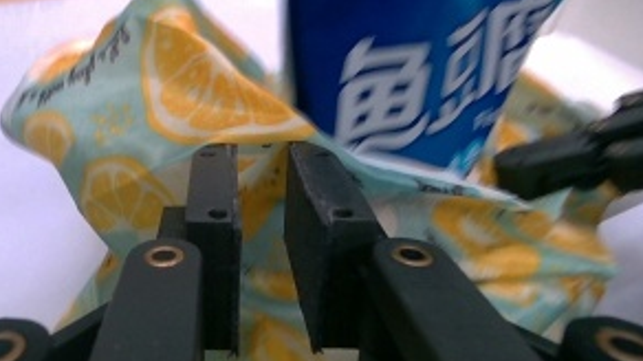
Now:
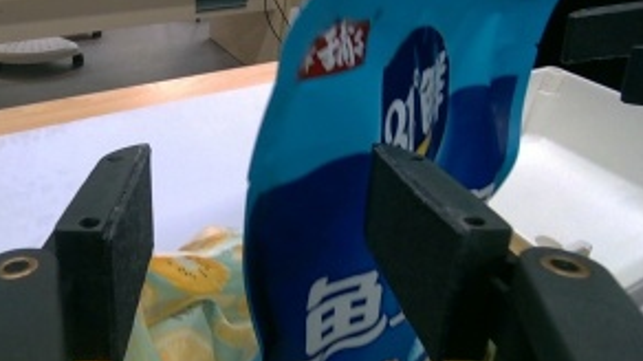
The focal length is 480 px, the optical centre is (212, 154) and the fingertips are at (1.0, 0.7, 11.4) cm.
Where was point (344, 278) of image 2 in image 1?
[390, 46]
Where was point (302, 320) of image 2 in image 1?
[335, 93]
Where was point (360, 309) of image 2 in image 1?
[400, 97]
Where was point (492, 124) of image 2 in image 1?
out of view
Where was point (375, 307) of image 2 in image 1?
[417, 99]
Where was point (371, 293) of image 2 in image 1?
[416, 77]
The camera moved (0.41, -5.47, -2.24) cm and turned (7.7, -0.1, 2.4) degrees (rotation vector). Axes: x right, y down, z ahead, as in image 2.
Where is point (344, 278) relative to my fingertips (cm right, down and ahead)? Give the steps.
In image 1: (390, 46)
Lens distortion: small
With the camera's turn undone = (390, 46) rotated by (-7.7, 0.1, -2.4) degrees = (384, 105)
Shift in y = 105 - 278 = -173 px
Pixels from centre = 105 - 154 = -49 px
Depth = (focal length * move down - pixels from centre * move ahead) / shift = (480 * (-5.47) - (-49) * (-2.24)) / (-173) = (-2625.6 - 109.76) / (-173) = -2735.36 / (-173) = 15.8 cm
Right of the camera = (x - centre x) * depth / focal length = (344 - 212) * 15.8 / 480 = 4.3 cm
Down from the camera = (y - centre y) * depth / focal length = (278 - 154) * 15.8 / 480 = 4.1 cm
Offset = (right, down, depth) - fingertips = (4.3, 4.1, 15.8) - (1.0, 0.7, 11.4) = (3.3, 3.4, 4.4) cm
Between the fingers? no
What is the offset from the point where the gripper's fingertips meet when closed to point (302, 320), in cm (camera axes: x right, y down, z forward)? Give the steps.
In image 1: (335, 93)
Lens distortion: small
With the camera's turn undone = (335, 93) rotated by (-7.7, 0.1, -2.4) degrees = (334, 153)
Shift in y = 153 - 320 = -167 px
Pixels from centre = 153 - 154 = -1 px
Depth = (focal length * move down - pixels from centre * move ahead) / shift = (480 * (-5.47) - (-1) * (-2.24)) / (-167) = (-2625.6 - 2.24) / (-167) = -2627.84 / (-167) = 15.7 cm
Right of the camera = (x - centre x) * depth / focal length = (302 - 212) * 15.7 / 480 = 2.9 cm
Down from the camera = (y - centre y) * depth / focal length = (320 - 154) * 15.7 / 480 = 5.4 cm
Offset = (right, down, depth) - fingertips = (2.9, 5.4, 15.7) - (1.0, 0.7, 11.4) = (1.9, 4.7, 4.3) cm
Between the fingers? no
